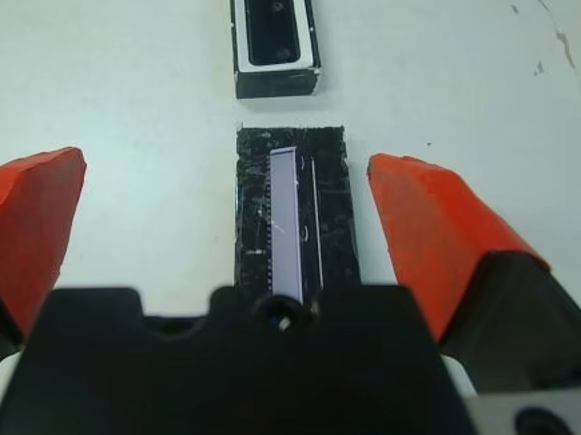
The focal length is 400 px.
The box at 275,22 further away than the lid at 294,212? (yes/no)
yes
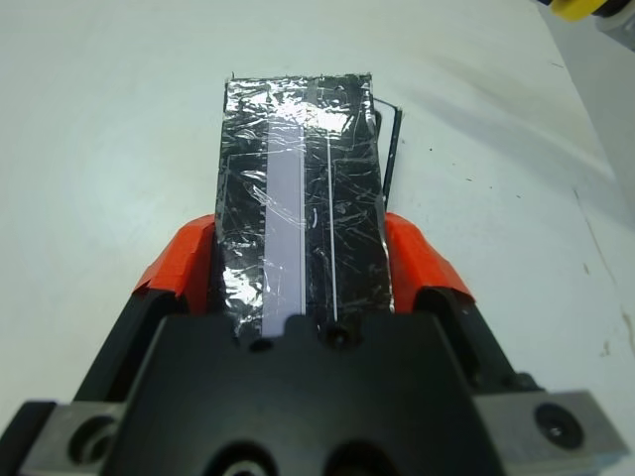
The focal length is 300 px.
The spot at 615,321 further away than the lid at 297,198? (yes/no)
yes
